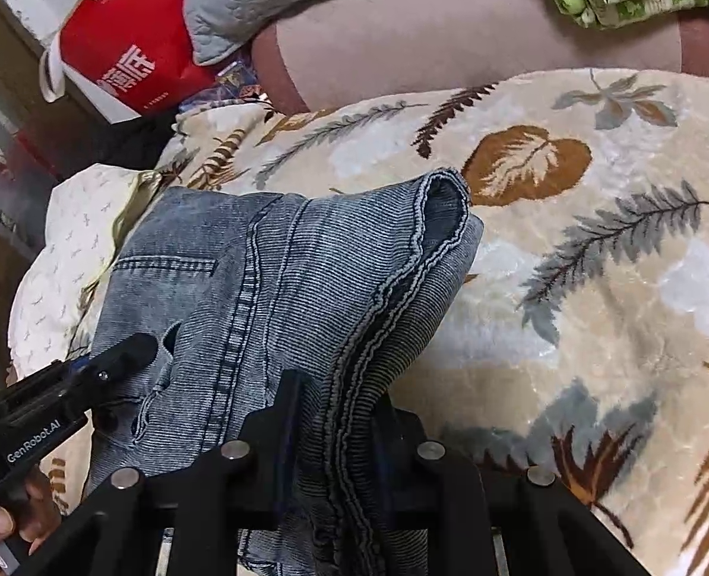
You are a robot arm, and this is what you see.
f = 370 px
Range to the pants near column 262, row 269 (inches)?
About 6.1 in.
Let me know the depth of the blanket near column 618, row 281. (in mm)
About 208 mm.
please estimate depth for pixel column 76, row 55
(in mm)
About 423 mm.
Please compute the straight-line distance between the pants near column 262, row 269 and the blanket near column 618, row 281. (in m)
About 0.232 m.
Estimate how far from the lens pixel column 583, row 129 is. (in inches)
About 11.7 in.
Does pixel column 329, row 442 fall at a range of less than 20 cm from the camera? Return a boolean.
True
